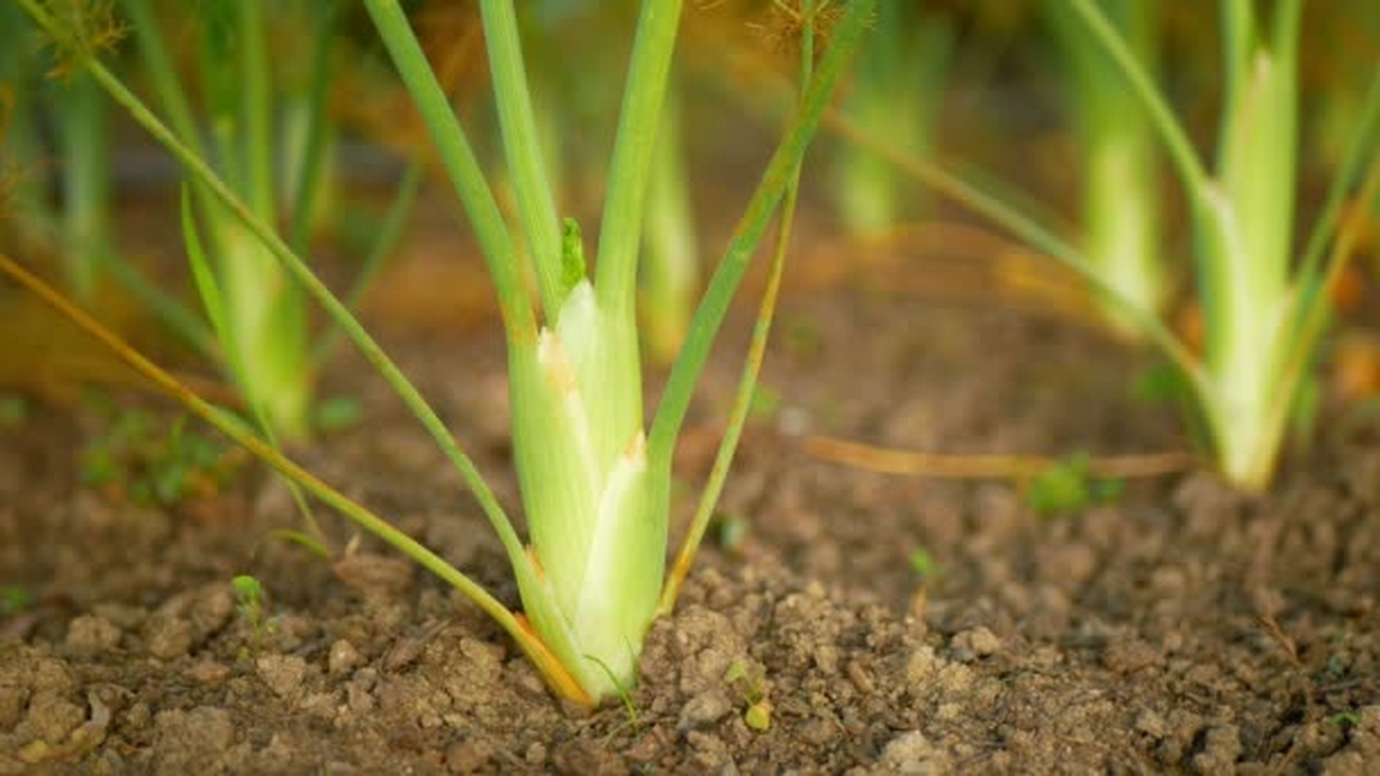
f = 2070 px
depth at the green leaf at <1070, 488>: 66 cm
